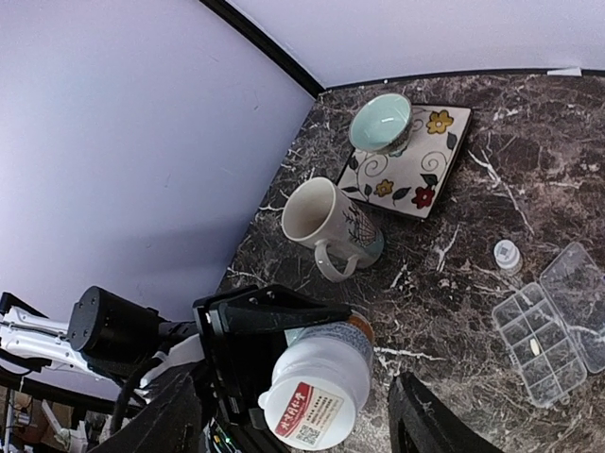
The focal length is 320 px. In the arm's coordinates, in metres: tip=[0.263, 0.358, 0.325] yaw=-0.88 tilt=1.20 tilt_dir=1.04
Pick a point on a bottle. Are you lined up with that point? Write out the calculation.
Bottle: at (318, 394)
Where the gripper would land if lowered straight down: (357, 396)
Gap right in the image: about -0.013 m
Gap up in the image: about 0.002 m
Image right, in the arm's axes = (cos(yaw), sin(yaw)) = (cos(-0.88), sin(-0.88)) = (0.637, -0.771)
Image up, in the arm's axes = (-sin(yaw), cos(yaw)) = (0.771, 0.637)
Move = gap right * image right + gap up * image up = -0.013 * (0.637, -0.771) + 0.002 * (0.771, 0.637) = (-0.007, 0.011) m
New position = tip + move = (0.263, 0.358) + (-0.007, 0.011) = (0.256, 0.369) m
Length of the move = sqrt((-0.007)^2 + 0.011^2) = 0.013 m
Lined up (within 0.02 m)? 0.013 < 0.02, so yes
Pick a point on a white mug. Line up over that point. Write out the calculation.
White mug: at (335, 226)
Where the gripper would land if lowered straight down: (357, 396)
Gap right in the image: about -0.106 m
Gap up in the image: about 0.217 m
Image right, in the arm's axes = (cos(yaw), sin(yaw)) = (cos(-0.88), sin(-0.88)) = (0.637, -0.771)
Image up, in the arm's axes = (-sin(yaw), cos(yaw)) = (0.771, 0.637)
Move = gap right * image right + gap up * image up = -0.106 * (0.637, -0.771) + 0.217 * (0.771, 0.637) = (0.100, 0.220) m
New position = tip + move = (0.263, 0.358) + (0.100, 0.220) = (0.363, 0.578) m
Length of the move = sqrt(0.100^2 + 0.220^2) = 0.242 m
Already lined up (within 0.02 m)? 0.242 >= 0.02, so no
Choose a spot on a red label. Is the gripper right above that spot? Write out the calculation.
Red label: at (295, 411)
Where the gripper would land if lowered straight down: (357, 396)
Gap right in the image: about -0.025 m
Gap up in the image: about -0.005 m
Image right, in the arm's axes = (cos(yaw), sin(yaw)) = (cos(-0.88), sin(-0.88)) = (0.637, -0.771)
Image up, in the arm's axes = (-sin(yaw), cos(yaw)) = (0.771, 0.637)
Move = gap right * image right + gap up * image up = -0.025 * (0.637, -0.771) + (-0.005) * (0.771, 0.637) = (-0.020, 0.016) m
New position = tip + move = (0.263, 0.358) + (-0.020, 0.016) = (0.243, 0.374) m
Length of the move = sqrt((-0.020)^2 + 0.016^2) = 0.026 m
Lined up (within 0.02 m)? 0.026 >= 0.02, so no
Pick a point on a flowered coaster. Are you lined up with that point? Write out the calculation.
Flowered coaster: at (402, 181)
Where the gripper would land if lowered straight down: (357, 396)
Gap right in the image: about -0.041 m (measured parallel to the ground, though from here the point appears right of the landing spot)
Gap up in the image: about 0.331 m
Image right, in the arm's axes = (cos(yaw), sin(yaw)) = (cos(-0.88), sin(-0.88)) = (0.637, -0.771)
Image up, in the arm's axes = (-sin(yaw), cos(yaw)) = (0.771, 0.637)
Move = gap right * image right + gap up * image up = -0.041 * (0.637, -0.771) + 0.331 * (0.771, 0.637) = (0.229, 0.242) m
New position = tip + move = (0.263, 0.358) + (0.229, 0.242) = (0.492, 0.600) m
Length of the move = sqrt(0.229^2 + 0.242^2) = 0.333 m
Lined up (within 0.02 m)? 0.333 >= 0.02, so no
